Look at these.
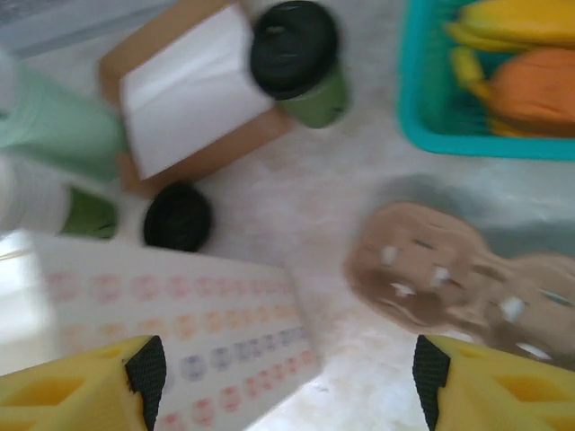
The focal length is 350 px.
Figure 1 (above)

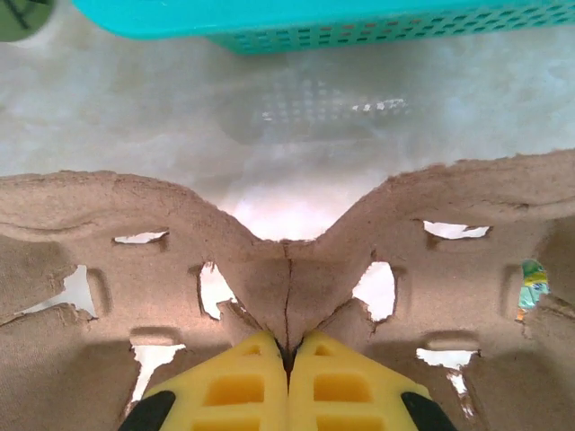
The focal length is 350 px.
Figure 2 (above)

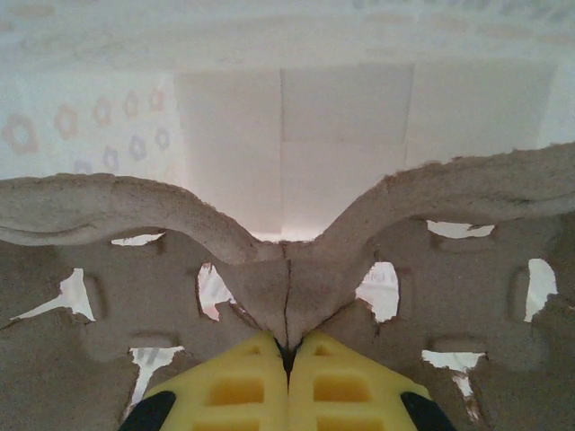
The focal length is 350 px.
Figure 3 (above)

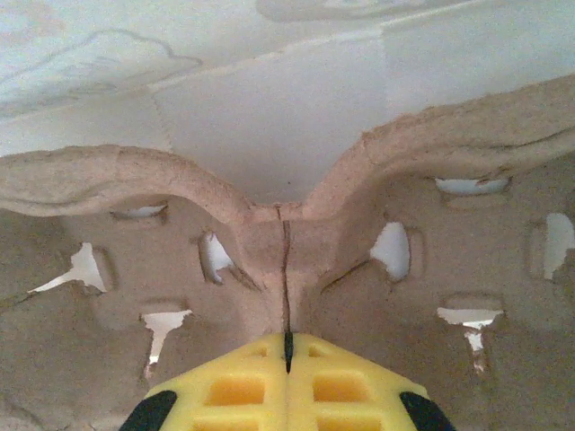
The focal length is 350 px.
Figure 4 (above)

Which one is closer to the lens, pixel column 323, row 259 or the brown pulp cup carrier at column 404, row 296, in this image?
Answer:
Pixel column 323, row 259
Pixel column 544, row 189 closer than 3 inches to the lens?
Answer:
Nope
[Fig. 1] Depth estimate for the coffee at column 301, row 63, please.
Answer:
Roughly 11.0 inches
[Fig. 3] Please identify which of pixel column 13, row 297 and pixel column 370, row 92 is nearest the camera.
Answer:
Pixel column 13, row 297
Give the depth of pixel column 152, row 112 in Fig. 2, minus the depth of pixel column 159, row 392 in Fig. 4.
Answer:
6.4 inches
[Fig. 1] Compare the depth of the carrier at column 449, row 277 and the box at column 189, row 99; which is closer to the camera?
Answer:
The carrier
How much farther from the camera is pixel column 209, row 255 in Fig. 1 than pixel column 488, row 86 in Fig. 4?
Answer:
12.2 inches
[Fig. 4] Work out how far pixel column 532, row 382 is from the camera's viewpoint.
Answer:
Roughly 4.1 inches
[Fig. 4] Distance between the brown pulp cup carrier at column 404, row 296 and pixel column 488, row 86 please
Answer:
Roughly 2.7 inches
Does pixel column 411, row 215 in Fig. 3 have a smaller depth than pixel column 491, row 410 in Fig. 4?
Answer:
Yep
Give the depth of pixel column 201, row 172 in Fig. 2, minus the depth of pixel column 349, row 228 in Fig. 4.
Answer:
5.2 inches
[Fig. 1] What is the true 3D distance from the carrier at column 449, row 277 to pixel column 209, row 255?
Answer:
Roughly 10.2 inches
